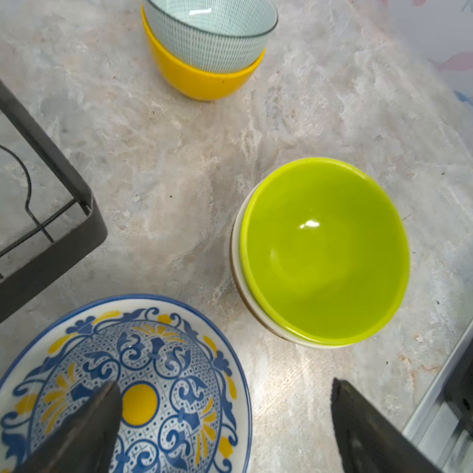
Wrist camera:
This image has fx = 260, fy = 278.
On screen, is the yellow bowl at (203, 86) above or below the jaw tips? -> Above.
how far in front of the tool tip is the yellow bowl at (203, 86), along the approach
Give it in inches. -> 7.7 in.
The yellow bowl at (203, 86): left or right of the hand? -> Left.
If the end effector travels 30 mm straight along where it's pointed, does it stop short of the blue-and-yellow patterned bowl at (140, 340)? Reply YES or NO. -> YES.
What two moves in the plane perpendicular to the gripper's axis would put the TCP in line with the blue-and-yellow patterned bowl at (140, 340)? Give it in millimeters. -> Left 53 mm, down 34 mm.
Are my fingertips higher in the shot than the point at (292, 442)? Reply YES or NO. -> YES.
